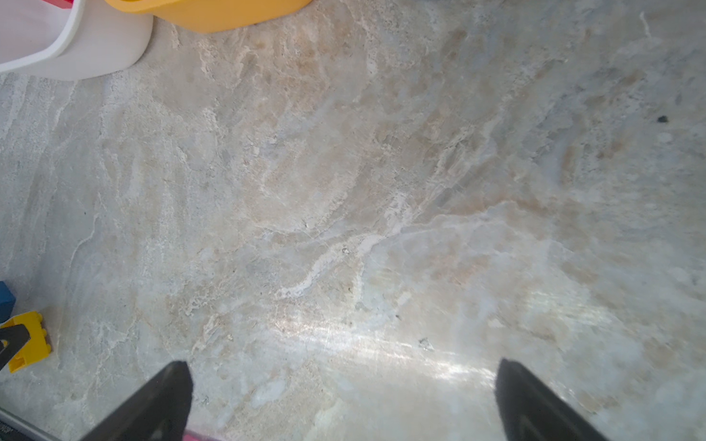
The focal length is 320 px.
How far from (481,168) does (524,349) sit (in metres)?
0.099

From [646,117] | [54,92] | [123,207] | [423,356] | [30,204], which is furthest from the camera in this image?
[30,204]

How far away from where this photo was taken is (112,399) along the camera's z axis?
1.033ft

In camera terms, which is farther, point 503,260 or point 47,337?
point 47,337

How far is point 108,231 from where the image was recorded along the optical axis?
11.78 inches

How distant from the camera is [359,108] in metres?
0.208

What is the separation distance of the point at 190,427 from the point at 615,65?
0.380m

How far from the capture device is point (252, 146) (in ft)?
0.782

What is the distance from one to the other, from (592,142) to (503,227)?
60 millimetres

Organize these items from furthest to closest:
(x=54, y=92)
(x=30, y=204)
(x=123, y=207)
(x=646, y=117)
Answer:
1. (x=30, y=204)
2. (x=54, y=92)
3. (x=123, y=207)
4. (x=646, y=117)

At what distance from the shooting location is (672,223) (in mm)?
162

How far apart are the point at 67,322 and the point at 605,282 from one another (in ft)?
1.502

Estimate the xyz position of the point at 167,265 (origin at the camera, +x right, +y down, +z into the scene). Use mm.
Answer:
(-160, 35, 277)

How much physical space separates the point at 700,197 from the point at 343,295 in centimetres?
19.3

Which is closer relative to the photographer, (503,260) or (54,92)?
(503,260)

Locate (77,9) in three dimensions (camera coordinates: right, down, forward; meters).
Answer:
(-0.180, -0.130, 0.197)

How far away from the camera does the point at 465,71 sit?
18.5 centimetres

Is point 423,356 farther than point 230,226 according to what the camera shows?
No

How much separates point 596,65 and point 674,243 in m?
0.091

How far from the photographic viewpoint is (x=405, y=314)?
0.694ft

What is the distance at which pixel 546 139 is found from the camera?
17.6 centimetres

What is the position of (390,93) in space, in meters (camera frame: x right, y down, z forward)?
(0.023, -0.076, 0.201)

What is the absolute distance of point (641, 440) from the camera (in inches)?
6.94
